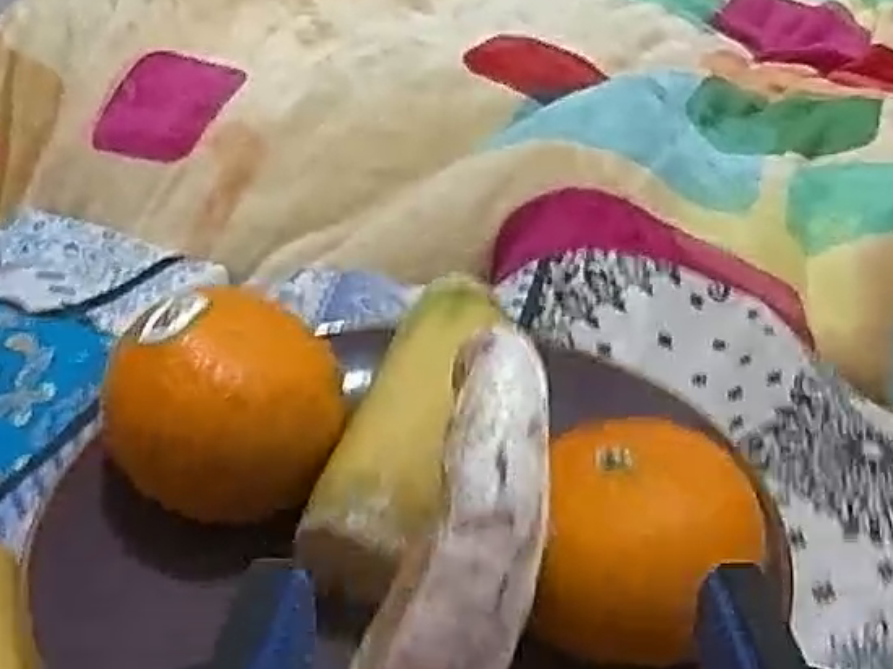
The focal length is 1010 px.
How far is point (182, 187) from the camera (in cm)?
54.4
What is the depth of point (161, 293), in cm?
48.5
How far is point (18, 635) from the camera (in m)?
0.21
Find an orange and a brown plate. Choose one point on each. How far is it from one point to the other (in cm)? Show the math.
Orange: pixel (223, 403), depth ≈ 23.9 cm
Brown plate: pixel (124, 586), depth ≈ 24.3 cm
Difference in the image plane ≈ 5.7 cm
Depth difference = 24.3 - 23.9 = 0.4 cm
Straight-line distance = sqrt(difference in the image plane^2 + depth difference^2) = sqrt(5.7^2 + 0.4^2) = 5.7 cm
